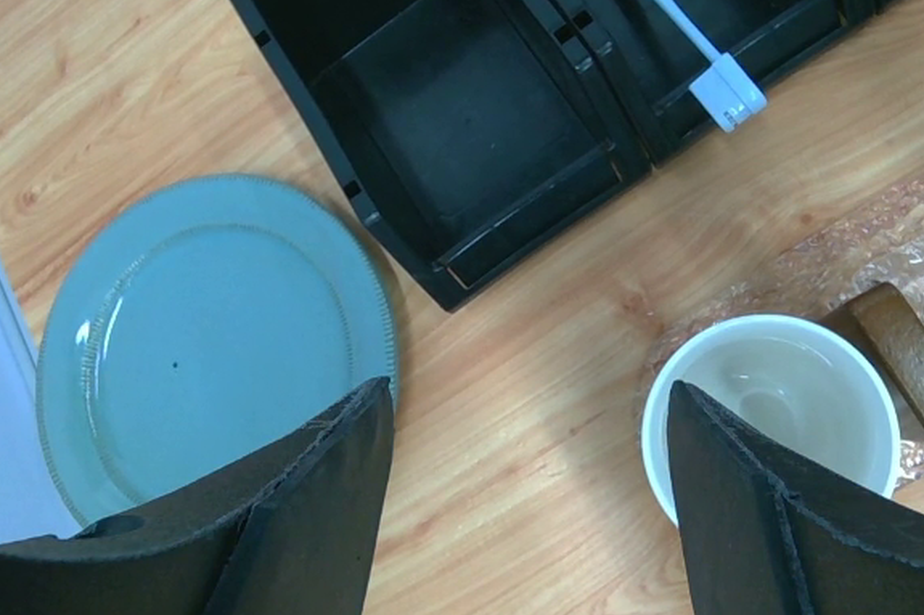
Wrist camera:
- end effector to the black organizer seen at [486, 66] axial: 0.263 m
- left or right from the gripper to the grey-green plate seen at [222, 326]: left
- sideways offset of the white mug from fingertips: 0.088 m right
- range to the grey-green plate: 0.390 m
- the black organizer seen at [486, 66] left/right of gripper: left
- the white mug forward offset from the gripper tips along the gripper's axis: 0.067 m
